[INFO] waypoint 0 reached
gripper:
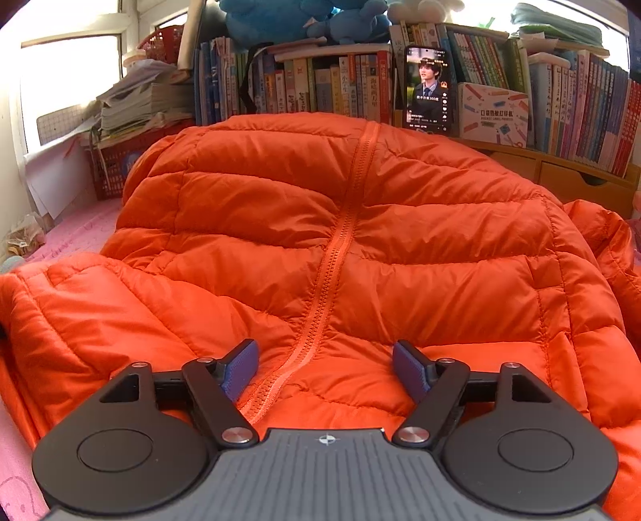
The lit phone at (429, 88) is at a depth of 401 mm.
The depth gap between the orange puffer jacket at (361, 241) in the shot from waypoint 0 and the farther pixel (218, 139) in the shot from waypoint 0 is 34 mm.
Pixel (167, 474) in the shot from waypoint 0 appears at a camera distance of 40 mm.
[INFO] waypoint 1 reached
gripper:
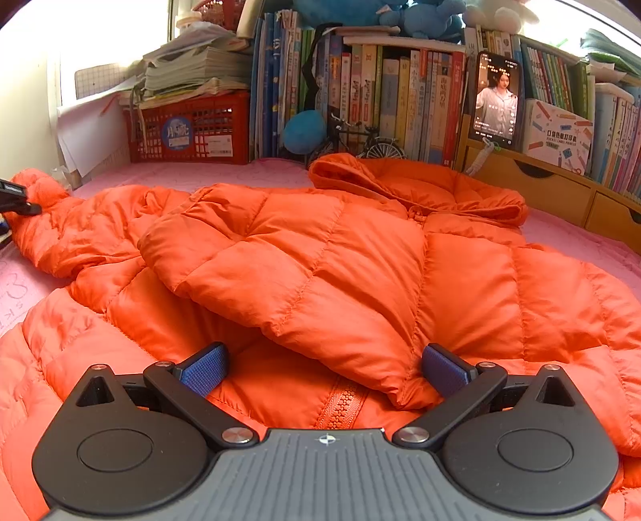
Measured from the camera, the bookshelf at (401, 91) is 422 mm away.
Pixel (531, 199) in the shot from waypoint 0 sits 189 mm from the camera.
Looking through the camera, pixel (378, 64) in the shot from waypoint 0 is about 394 mm away.
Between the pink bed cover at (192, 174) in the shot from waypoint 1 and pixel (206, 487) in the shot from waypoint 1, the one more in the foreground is pixel (206, 487) in the shot from waypoint 1.
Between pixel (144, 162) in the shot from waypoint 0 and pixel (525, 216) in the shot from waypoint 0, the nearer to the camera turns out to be pixel (525, 216) in the shot from waypoint 0.
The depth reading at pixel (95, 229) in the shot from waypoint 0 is 402 mm.
